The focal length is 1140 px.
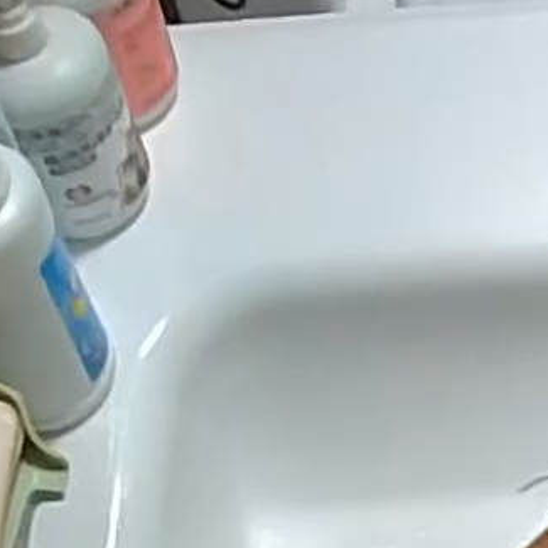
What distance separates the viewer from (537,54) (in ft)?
2.454

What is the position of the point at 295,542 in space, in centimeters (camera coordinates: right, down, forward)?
(1.4, 15.3, 68.2)

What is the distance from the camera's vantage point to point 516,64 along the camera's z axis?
75.6 centimetres

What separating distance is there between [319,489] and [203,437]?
0.073m

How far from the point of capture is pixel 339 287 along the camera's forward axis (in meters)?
0.638

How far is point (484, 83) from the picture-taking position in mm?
772

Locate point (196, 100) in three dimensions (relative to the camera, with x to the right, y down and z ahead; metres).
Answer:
(-0.053, -0.119, 0.784)

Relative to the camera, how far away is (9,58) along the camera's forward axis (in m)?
0.567

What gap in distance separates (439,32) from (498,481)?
0.939 ft

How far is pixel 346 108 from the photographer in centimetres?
79.2

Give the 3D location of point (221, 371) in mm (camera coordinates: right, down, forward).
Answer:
(-29, 55, 664)

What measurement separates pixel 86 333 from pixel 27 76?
0.422 ft

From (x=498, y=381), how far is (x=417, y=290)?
0.224 ft

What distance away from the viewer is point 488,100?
2.576 feet

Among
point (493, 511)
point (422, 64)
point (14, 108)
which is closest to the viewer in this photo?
point (14, 108)

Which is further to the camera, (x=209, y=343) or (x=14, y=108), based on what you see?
(x=209, y=343)

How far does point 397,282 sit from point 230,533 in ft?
0.587

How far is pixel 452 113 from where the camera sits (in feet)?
2.608

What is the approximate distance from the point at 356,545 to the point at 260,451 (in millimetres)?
77

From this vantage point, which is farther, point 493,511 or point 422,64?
point 422,64

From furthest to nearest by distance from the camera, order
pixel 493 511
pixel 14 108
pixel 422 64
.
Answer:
pixel 422 64 → pixel 493 511 → pixel 14 108

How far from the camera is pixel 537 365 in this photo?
633mm
